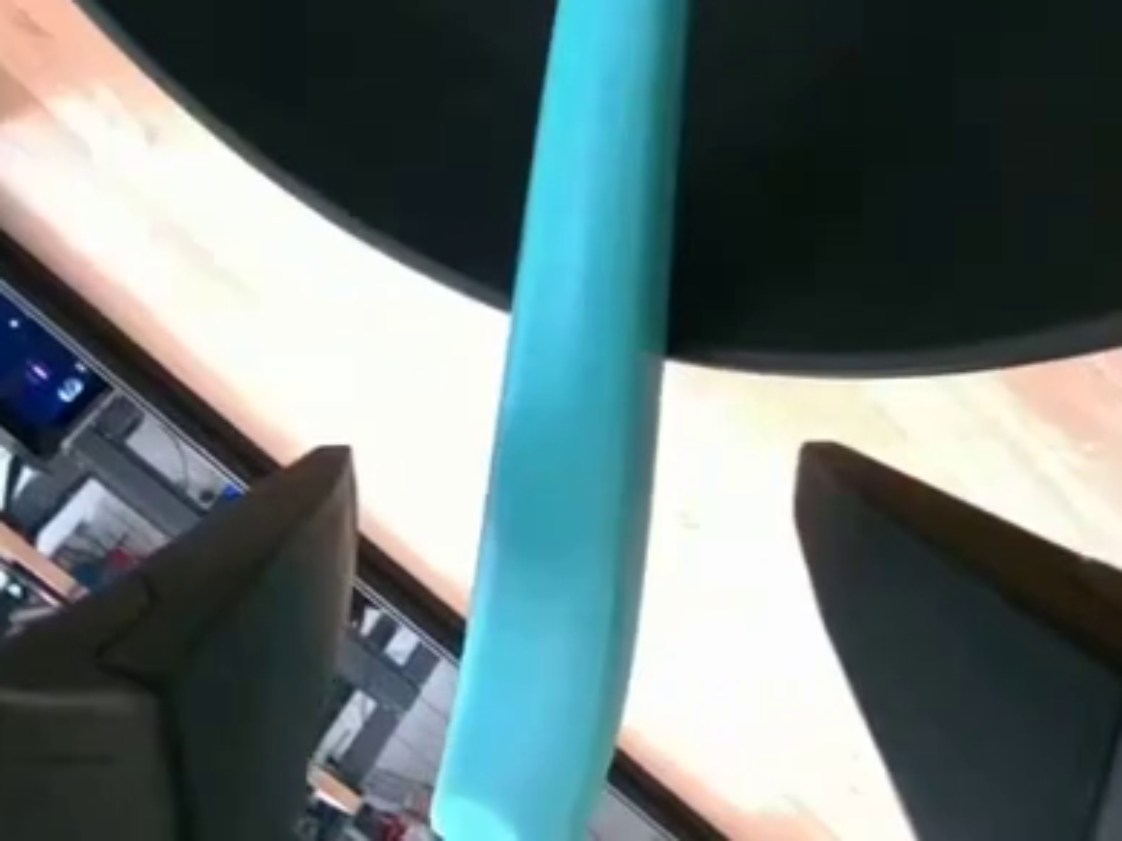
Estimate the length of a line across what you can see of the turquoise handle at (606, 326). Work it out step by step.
True size ≈ 1.4 cm
Endpoints: (514, 312), (665, 335)
Apparent size = √((665 − 514)² + (335 − 312)²) = 153 px
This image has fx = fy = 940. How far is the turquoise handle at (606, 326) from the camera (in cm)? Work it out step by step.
Distance from the camera = focal length × true size / apparent size = 940 × 1.4 / 153 = 8.6 cm
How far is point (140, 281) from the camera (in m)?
0.41
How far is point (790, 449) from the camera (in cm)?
24.1
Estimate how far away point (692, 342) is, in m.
0.09
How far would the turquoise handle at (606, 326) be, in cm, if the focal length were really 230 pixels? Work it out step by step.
Distance from the camera = focal length × true size / apparent size = 230 × 1.4 / 153 = 2.1 cm
